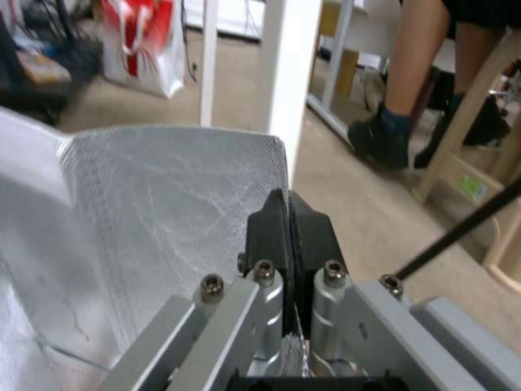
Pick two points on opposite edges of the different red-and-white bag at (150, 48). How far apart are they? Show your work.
Physical span ≈ 32.9 cm
Endpoints: (103, 48), (183, 48)
Apparent span = 183 - 103 = 80 px
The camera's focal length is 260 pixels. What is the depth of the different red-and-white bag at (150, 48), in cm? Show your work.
Depth = focal length · physical span / apparent span = 260 · 32.9 / 80 = 106.9 cm
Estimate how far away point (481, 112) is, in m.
0.812
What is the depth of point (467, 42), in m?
0.835
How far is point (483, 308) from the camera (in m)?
0.548
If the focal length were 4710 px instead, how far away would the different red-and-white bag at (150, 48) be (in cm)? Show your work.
Depth = focal length · physical span / apparent span = 4710 · 32.9 / 80 = 1937.0 cm
